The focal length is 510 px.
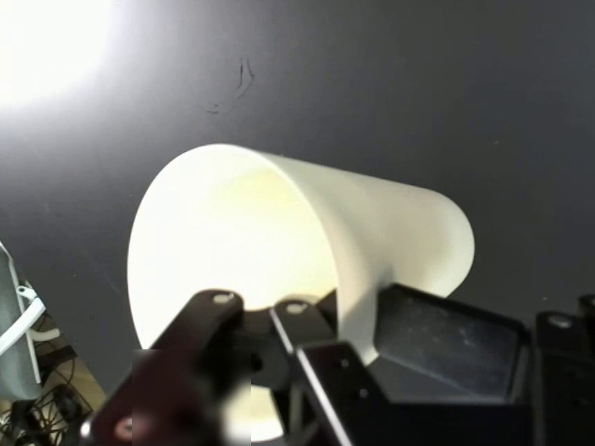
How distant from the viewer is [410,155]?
301 mm

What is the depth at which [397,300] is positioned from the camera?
0.489 feet

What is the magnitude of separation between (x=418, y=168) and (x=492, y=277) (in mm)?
74

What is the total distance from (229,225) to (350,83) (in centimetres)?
14.6

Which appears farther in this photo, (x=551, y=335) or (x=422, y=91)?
(x=422, y=91)

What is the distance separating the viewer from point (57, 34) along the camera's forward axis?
462 millimetres

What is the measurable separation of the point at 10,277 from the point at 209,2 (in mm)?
1173

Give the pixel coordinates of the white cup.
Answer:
[411,222]

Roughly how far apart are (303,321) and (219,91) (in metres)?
0.282

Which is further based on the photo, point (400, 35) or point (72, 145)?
point (72, 145)

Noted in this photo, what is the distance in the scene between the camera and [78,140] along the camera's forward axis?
47.2 centimetres

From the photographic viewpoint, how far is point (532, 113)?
26.4cm

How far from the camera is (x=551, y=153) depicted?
0.262 metres

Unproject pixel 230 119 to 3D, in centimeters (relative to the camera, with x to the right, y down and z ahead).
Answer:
(-4.9, -7.5, 37.0)

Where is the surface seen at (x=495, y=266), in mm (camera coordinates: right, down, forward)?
(109, 24, 285)

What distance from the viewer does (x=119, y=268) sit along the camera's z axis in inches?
18.41

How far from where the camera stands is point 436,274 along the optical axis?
0.754 feet

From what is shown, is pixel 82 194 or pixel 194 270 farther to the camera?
pixel 82 194
